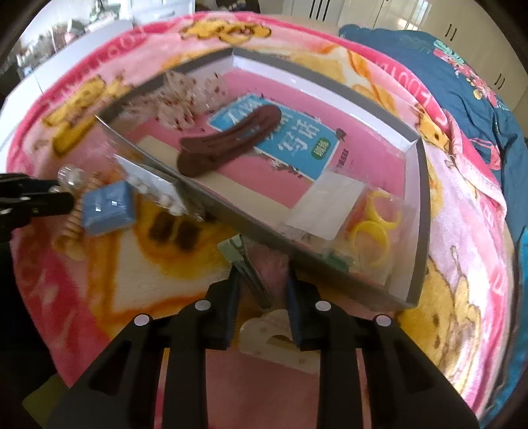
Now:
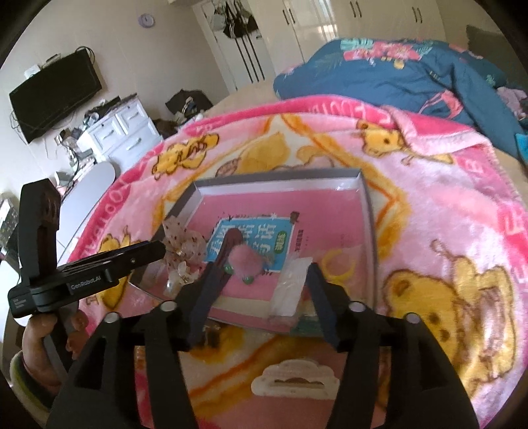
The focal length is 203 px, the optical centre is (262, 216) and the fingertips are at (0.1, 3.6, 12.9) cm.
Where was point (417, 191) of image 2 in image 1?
[450, 194]
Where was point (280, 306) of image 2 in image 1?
[314, 220]
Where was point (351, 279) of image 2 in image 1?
[395, 234]
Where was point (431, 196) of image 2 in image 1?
[459, 207]
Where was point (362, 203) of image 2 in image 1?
[411, 167]
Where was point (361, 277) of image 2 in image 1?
[401, 239]
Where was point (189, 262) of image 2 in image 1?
[194, 112]
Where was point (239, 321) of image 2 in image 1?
[241, 219]
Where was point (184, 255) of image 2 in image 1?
[191, 102]
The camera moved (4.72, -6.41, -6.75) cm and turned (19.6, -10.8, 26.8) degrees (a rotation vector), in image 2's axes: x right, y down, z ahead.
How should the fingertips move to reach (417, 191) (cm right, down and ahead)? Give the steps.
In image 1: (450, 194)
Lens distortion: too large to triangulate
Estimated depth ≈ 23.5 cm
Right of the camera ≈ 23.0 cm
Down from the camera ≈ -3.8 cm
From the fingertips = (right, down, depth) − fingertips = (23.0, -3.8, 23.5) − (0.1, 3.6, 12.9) = (22.9, -7.4, 10.6) cm
Between the fingers? no
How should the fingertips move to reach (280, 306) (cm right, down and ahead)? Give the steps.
In image 1: (314, 220)
Lens distortion: small
Without the rotation = (314, 220) rotated by (-19.6, 10.8, -26.8) degrees = (373, 256)
Shift in x = 373 − 280 = 93 px
Pixels from centre = 373 − 262 = 111 px
Depth = (focal length × move right − pixels from centre × move ahead) ÷ shift = (203 × 4.72 − 111 × (-6.75)) ÷ 93 = (958.16 − (-749.25)) ÷ 93 = 1707.41 ÷ 93 = 18.4 cm
Right of the camera ≈ 1.8 cm
Down from the camera ≈ 8.8 cm
From the fingertips = (right, down, depth) − fingertips = (1.8, 8.8, 18.4) − (0.1, 3.6, 12.9) = (1.7, 5.2, 5.5) cm
Between the fingers? no
